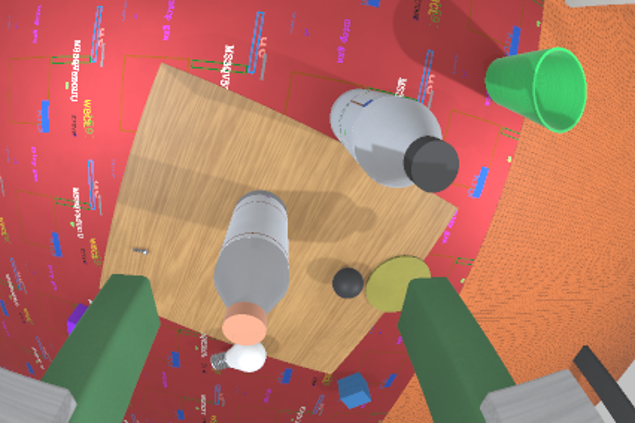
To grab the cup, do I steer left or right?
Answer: Right.
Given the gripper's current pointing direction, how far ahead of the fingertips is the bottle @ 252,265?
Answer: About 132 mm.
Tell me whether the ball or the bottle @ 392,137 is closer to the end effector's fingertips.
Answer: The bottle.
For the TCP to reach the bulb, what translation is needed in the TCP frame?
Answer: Left 56 mm, then down 294 mm, then forward 234 mm.
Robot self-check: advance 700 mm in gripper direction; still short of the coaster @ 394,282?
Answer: Nope.
